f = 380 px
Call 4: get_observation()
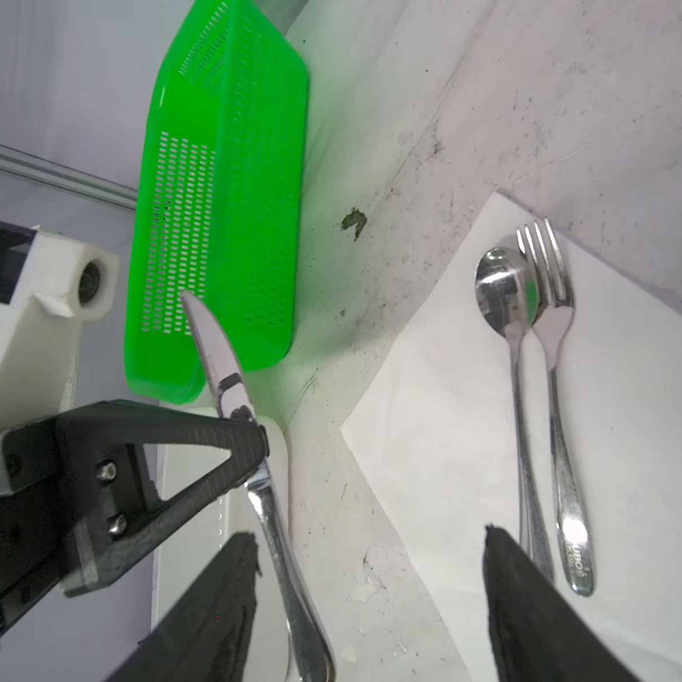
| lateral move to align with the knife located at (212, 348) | left by 74 mm |
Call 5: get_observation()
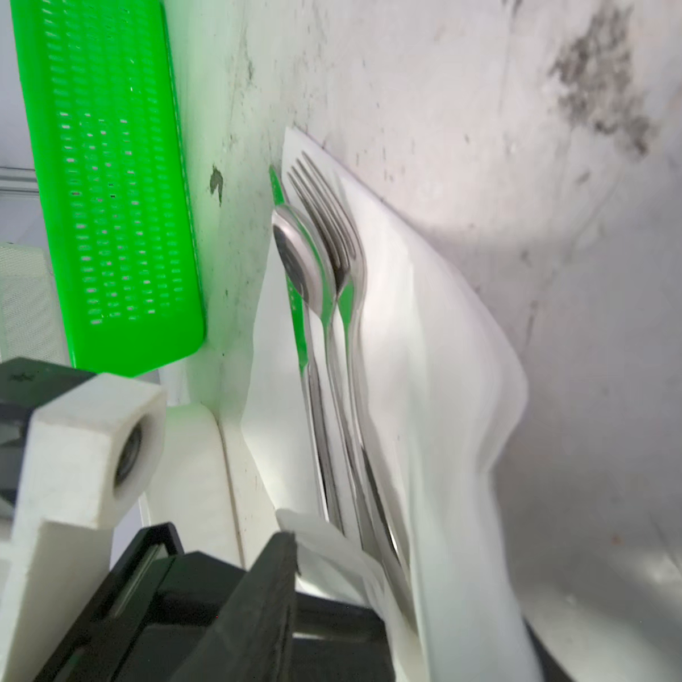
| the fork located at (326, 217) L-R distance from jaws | left by 13 mm |
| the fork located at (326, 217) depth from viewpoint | 149 mm |
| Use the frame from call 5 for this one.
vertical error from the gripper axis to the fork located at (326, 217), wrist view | up by 57 mm |
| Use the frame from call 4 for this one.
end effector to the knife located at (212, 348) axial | 106 mm |
